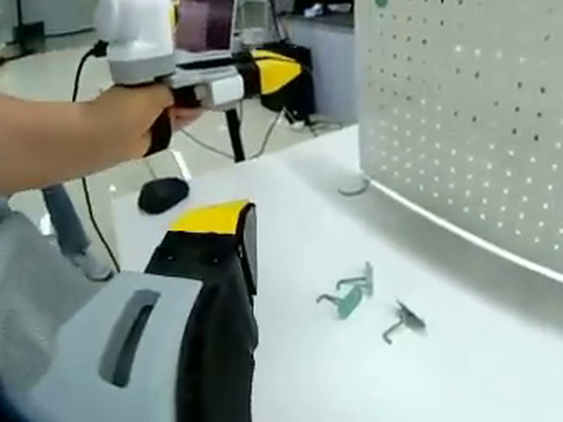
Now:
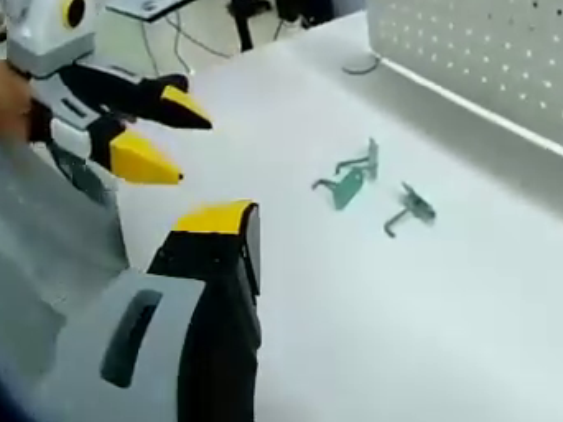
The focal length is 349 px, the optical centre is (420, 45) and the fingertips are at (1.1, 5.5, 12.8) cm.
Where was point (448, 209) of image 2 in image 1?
[439, 322]
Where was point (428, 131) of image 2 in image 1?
[421, 256]
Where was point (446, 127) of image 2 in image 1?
[439, 254]
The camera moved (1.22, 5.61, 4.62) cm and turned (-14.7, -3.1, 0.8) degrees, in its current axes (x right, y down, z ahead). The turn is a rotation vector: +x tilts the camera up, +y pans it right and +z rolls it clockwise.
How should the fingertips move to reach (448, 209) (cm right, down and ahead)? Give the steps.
In image 1: (439, 322)
Lens distortion: too large to triangulate
Depth by eye ≈ 28.5 cm
Right of the camera ≈ 2.4 cm
Down from the camera ≈ 14.6 cm
Offset = (right, down, depth) - fingertips = (2.4, 14.6, 28.5) - (1.1, 5.5, 12.8) = (1.3, 9.1, 15.7) cm
Between the fingers? no
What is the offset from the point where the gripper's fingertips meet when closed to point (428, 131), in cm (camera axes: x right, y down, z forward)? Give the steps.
In image 1: (421, 256)
Lens distortion: too large to triangulate
Depth by eye ≈ 38.6 cm
Right of the camera ≈ 0.9 cm
Down from the camera ≈ 9.7 cm
Offset = (right, down, depth) - fingertips = (0.9, 9.7, 38.6) - (1.1, 5.5, 12.8) = (-0.2, 4.2, 25.8) cm
Between the fingers? no
